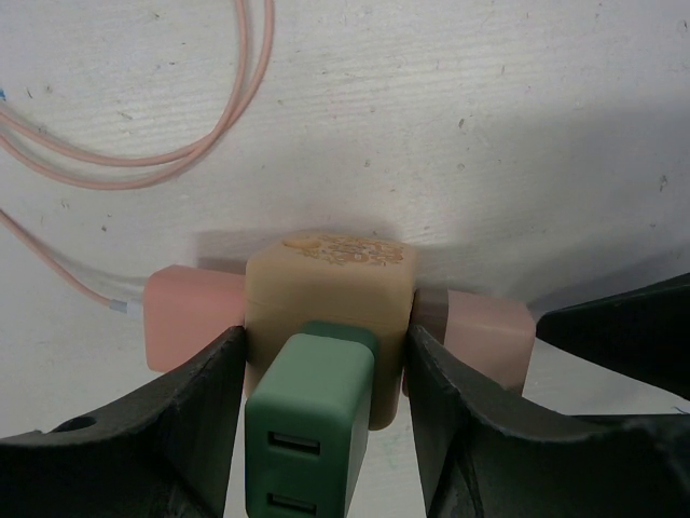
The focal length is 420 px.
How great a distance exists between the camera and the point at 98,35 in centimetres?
16.3

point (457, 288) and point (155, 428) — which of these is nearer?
point (155, 428)

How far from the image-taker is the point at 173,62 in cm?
16.7

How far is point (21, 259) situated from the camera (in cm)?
18.4

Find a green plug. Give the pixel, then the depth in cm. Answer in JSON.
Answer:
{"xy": [308, 432], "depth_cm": 9.5}

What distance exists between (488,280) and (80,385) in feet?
0.673

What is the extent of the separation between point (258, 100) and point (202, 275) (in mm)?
75

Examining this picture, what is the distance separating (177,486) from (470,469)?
0.055 meters

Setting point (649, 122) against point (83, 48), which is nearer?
point (83, 48)

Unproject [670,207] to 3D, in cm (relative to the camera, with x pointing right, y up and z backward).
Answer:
(15.1, 2.6, -19.8)

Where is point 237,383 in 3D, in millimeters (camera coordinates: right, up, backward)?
(-34, -36, -125)

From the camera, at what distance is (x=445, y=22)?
6.68 inches

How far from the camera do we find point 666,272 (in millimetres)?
207

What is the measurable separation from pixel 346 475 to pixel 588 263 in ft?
0.536

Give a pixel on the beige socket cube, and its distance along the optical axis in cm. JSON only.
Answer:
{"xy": [329, 274], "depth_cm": 13.3}

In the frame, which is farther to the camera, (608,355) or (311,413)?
(608,355)

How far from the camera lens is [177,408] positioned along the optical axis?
3.17 inches

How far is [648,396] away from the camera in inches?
8.92

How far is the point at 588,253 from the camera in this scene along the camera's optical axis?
20.1 centimetres
